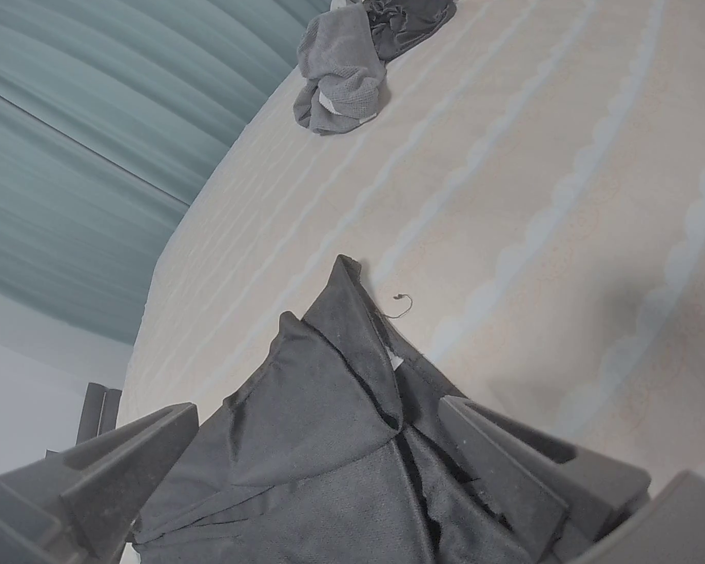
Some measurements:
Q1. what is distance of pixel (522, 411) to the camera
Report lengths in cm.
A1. 11.5 cm

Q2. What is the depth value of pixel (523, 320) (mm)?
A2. 132 mm

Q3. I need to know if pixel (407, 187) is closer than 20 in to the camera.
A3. yes

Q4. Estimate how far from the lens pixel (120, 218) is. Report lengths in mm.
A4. 1221 mm

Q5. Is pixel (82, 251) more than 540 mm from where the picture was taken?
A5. yes

